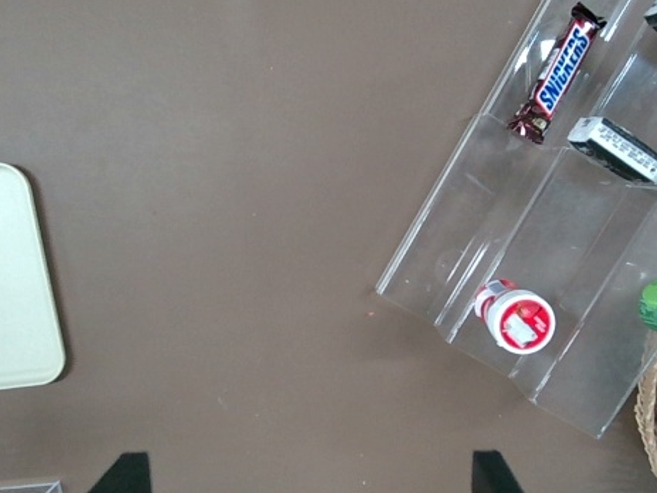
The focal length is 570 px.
> camera to the surface at column 569, row 205 distance pls
605 millimetres
> I'd like the distance from the camera to the surface at column 36, row 206.
634 millimetres
> How far apart, point to point, are the surface at column 145, row 434 and the surface at column 36, row 206?
284 millimetres
